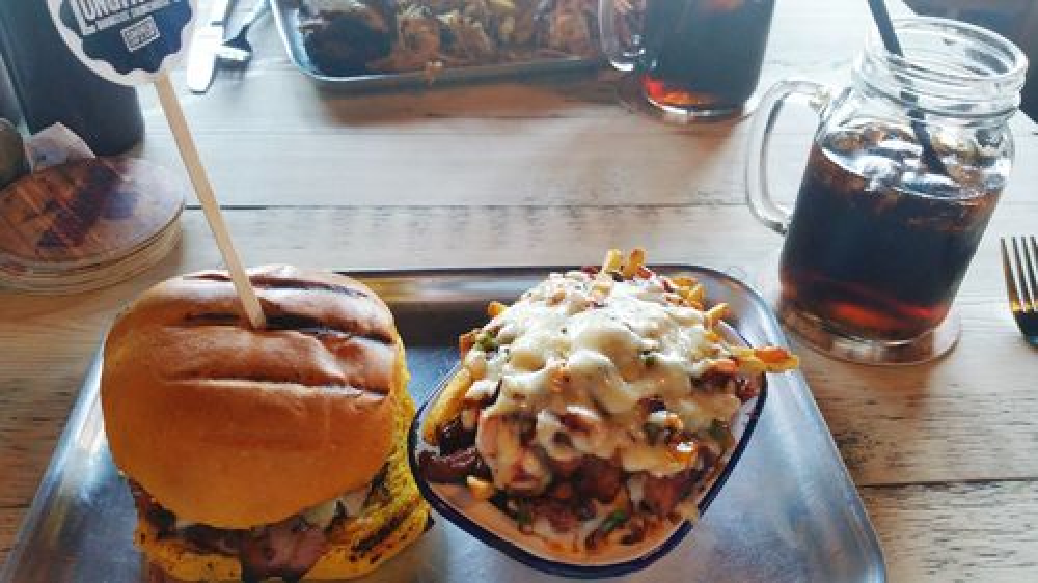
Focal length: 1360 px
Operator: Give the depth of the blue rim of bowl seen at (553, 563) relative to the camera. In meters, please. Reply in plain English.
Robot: The z-distance from the camera to the blue rim of bowl seen at (553, 563) is 0.434 meters.
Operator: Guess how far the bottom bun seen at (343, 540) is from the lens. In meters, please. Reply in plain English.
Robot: Measured from the camera, the bottom bun seen at (343, 540) is 0.461 meters away.
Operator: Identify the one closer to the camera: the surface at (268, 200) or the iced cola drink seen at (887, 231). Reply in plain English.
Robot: Of the surface at (268, 200) and the iced cola drink seen at (887, 231), the lower depth value goes to the iced cola drink seen at (887, 231).
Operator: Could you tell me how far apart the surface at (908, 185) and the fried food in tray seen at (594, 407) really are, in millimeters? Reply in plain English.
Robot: Measured point to point, the surface at (908, 185) and the fried food in tray seen at (594, 407) are 164 millimeters apart.
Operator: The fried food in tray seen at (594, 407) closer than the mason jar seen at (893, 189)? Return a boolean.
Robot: True
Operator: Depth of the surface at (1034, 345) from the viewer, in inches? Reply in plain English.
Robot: Relative to the camera, the surface at (1034, 345) sits at a depth of 22.4 inches.
